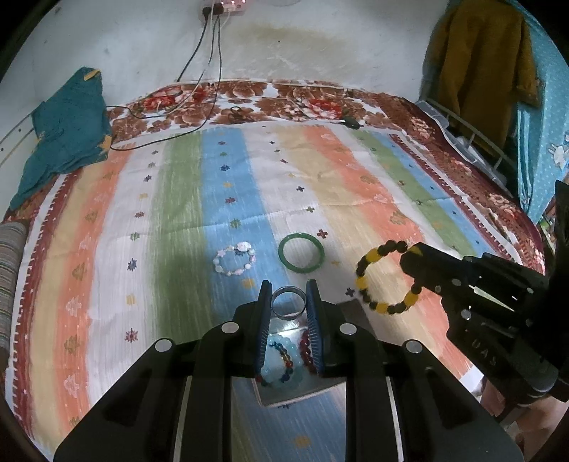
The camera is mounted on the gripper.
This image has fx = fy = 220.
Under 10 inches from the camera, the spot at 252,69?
no
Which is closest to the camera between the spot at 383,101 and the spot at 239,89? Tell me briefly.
The spot at 239,89, it seems.
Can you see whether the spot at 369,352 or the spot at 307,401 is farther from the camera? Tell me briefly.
The spot at 307,401 is further.
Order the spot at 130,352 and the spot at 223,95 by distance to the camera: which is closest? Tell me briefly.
Looks like the spot at 130,352.
